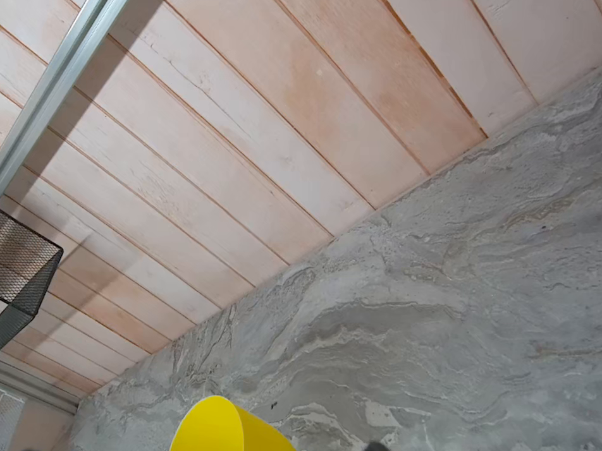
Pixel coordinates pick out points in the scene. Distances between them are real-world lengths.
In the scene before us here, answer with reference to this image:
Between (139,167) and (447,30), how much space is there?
1.191ft

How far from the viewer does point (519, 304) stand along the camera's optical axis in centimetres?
39.6

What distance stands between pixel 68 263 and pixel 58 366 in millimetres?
312

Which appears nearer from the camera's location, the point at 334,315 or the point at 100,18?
the point at 100,18

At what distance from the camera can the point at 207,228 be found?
59.4cm

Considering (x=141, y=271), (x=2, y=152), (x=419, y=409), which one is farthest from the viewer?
(x=141, y=271)

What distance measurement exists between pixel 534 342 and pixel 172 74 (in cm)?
40.1

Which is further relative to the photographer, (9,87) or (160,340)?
(160,340)

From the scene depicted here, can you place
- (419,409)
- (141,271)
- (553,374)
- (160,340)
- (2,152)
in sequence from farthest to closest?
1. (160,340)
2. (141,271)
3. (2,152)
4. (419,409)
5. (553,374)

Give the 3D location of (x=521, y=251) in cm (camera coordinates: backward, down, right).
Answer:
(-41.7, 2.1, 17.7)

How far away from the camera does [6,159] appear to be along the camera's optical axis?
1.459 ft

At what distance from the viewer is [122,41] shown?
42.5 centimetres

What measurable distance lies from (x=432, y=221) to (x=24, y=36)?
47.7 cm

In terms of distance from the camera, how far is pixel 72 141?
1.615 ft

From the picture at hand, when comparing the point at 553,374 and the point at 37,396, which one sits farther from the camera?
the point at 37,396

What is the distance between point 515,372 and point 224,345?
378 millimetres

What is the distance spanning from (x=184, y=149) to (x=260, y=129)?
9.8cm

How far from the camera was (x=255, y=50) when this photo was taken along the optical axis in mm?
442

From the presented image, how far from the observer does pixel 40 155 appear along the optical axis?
49.9 cm

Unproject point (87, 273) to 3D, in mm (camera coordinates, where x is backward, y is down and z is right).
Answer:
(-640, 74, -353)

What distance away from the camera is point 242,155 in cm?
52.4

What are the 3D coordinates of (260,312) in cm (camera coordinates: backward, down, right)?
(-60.8, 11.6, -6.3)

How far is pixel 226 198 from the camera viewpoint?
0.563 metres
